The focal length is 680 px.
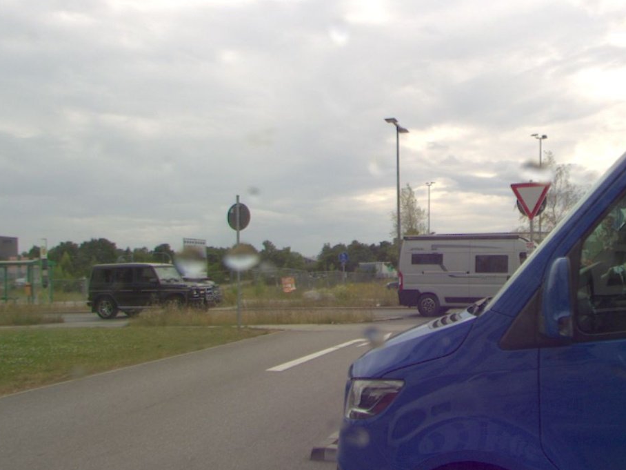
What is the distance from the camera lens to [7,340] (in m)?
14.0

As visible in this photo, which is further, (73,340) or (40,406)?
(73,340)

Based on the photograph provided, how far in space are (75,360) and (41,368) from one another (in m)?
0.81

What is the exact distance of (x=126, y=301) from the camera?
26.1m

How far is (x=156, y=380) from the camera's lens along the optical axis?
9.23 m

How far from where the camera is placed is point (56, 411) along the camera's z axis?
7.60 m

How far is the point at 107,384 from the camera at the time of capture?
9.26 m

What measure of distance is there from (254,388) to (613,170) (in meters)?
6.50

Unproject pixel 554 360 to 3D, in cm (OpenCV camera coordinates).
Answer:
(96, 48, 255)

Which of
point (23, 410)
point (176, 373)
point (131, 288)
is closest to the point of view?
point (23, 410)

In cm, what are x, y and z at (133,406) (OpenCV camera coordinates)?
(-194, 183, 780)

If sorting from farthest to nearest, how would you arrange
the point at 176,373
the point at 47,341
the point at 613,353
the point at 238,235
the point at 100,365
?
1. the point at 238,235
2. the point at 47,341
3. the point at 100,365
4. the point at 176,373
5. the point at 613,353

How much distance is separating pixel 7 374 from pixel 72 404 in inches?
93.8

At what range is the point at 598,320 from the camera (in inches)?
97.4

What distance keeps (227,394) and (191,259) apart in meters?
29.8

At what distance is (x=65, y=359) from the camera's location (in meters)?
11.3

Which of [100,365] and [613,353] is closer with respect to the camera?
[613,353]

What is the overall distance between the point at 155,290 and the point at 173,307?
11.2 feet

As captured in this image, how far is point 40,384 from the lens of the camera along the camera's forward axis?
9.52 m

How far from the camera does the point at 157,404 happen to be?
7.83 metres

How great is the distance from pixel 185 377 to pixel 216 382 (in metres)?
0.66

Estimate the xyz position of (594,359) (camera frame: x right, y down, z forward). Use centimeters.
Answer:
(109, 46, 247)

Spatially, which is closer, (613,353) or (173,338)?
(613,353)
